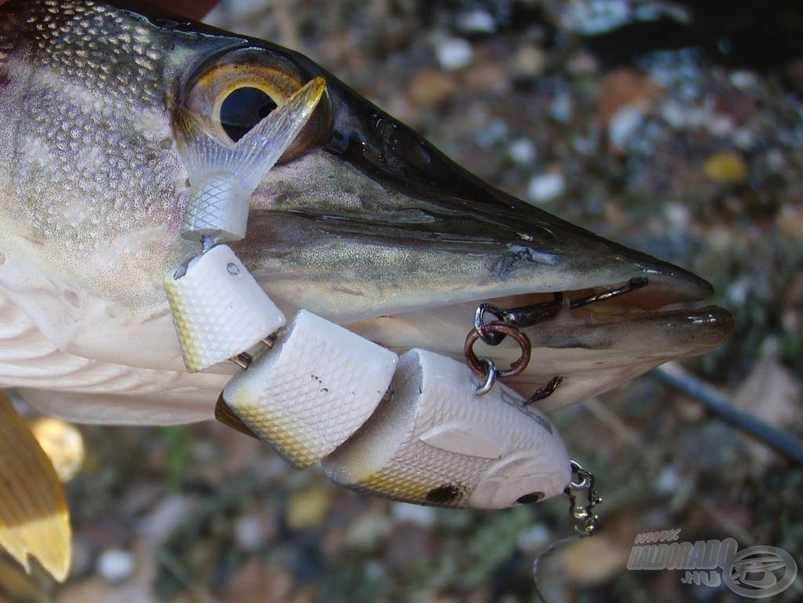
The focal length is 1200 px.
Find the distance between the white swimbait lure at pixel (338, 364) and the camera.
18.9 centimeters
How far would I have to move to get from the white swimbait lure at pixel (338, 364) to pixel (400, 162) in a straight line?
4.3 centimeters
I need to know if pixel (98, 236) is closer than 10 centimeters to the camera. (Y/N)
N
